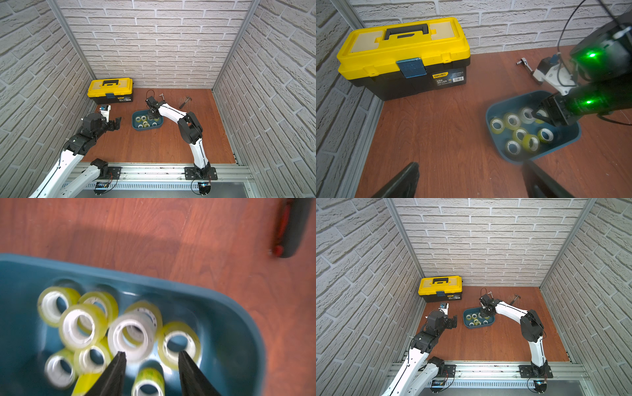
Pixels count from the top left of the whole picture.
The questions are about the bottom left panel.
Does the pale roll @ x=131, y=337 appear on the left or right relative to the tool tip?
Left.
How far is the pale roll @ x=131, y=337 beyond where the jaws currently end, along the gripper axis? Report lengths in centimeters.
Approximately 3 centimeters.
